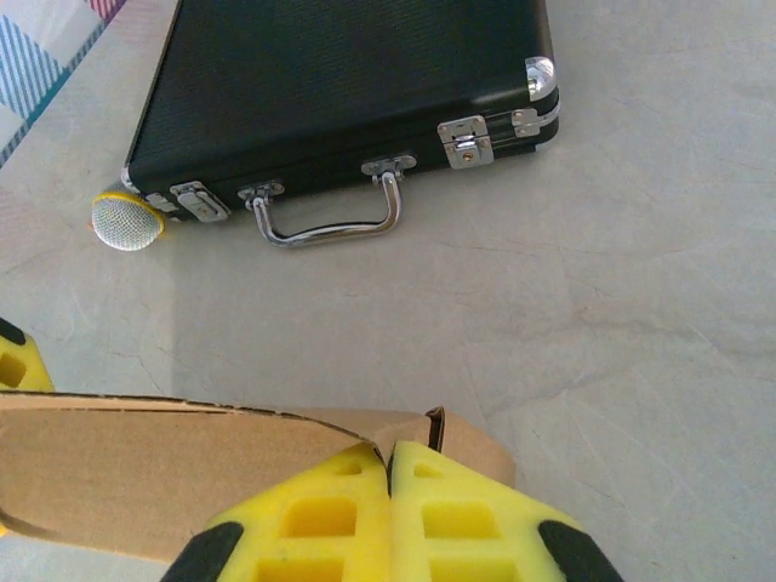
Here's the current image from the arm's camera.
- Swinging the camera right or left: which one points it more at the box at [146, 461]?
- Left.
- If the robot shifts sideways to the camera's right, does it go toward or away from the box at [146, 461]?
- Away from.
